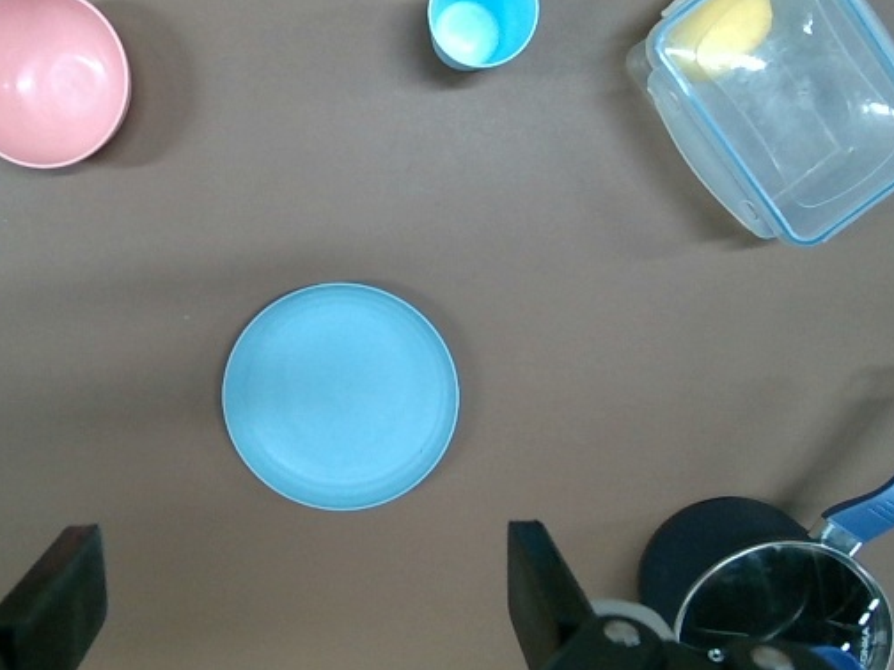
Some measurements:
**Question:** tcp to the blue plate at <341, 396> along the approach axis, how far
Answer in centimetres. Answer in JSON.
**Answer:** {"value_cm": 43.0}

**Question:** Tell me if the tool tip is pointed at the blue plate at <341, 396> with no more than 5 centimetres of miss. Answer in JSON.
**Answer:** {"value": false}

